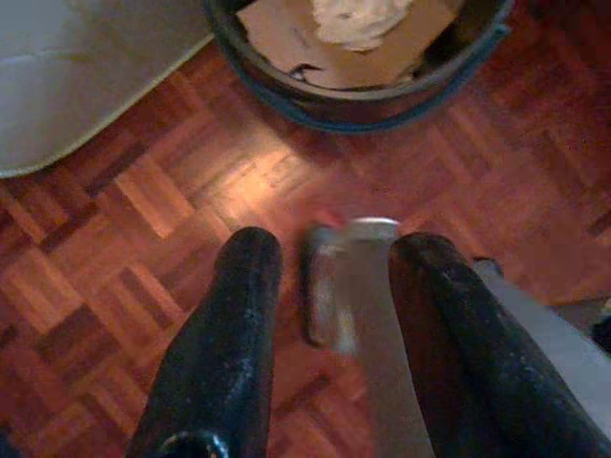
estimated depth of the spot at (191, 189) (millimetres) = 636
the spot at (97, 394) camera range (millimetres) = 663
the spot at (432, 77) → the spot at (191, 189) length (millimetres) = 431
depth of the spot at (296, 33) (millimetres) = 434
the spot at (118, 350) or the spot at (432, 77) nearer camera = spot at (432, 77)
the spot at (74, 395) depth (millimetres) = 663
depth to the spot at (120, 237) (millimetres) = 645
